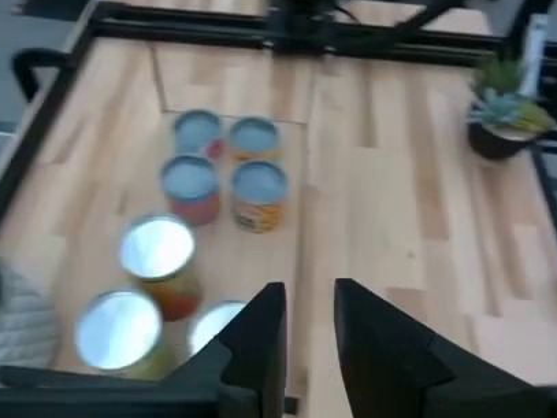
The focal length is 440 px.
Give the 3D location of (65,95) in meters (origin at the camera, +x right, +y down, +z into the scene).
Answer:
(-0.342, -0.182, 0.703)

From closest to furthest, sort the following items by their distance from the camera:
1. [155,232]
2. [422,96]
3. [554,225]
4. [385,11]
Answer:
[155,232], [554,225], [422,96], [385,11]

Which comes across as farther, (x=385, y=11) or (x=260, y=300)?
(x=385, y=11)

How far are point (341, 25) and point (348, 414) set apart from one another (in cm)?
66.2

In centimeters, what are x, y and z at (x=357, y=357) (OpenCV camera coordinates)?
(1.5, 2.8, 8.3)

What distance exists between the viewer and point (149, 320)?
35.1 cm

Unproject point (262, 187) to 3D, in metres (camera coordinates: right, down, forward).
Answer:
(-0.019, -0.024, 0.492)

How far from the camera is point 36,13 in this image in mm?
2289

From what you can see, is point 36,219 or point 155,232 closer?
point 155,232

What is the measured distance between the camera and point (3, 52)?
2093 millimetres

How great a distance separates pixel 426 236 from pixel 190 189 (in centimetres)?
31.2

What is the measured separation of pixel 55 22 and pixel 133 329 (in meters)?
2.412

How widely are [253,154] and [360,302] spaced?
1.549 feet

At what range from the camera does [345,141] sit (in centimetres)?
67.9

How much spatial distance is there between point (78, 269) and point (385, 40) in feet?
2.050

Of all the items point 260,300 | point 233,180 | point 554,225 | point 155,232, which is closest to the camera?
point 260,300

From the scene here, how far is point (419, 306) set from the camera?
1.727ft

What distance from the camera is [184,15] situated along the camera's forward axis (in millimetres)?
829

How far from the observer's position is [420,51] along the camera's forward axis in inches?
31.60

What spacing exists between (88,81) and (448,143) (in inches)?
23.00

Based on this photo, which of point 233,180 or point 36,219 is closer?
point 233,180

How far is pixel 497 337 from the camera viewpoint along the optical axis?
0.509 metres

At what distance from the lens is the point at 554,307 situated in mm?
536
